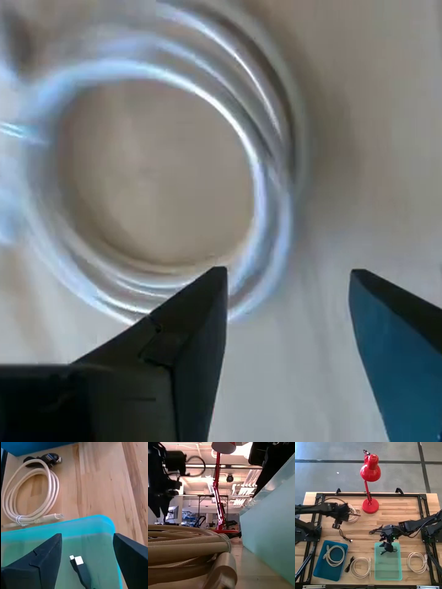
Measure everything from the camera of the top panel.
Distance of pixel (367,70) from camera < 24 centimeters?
yes
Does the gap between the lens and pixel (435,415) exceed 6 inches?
no
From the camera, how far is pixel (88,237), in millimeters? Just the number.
221
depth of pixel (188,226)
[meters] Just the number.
0.202
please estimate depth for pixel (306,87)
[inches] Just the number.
6.7
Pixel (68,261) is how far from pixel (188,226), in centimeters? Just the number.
7.6
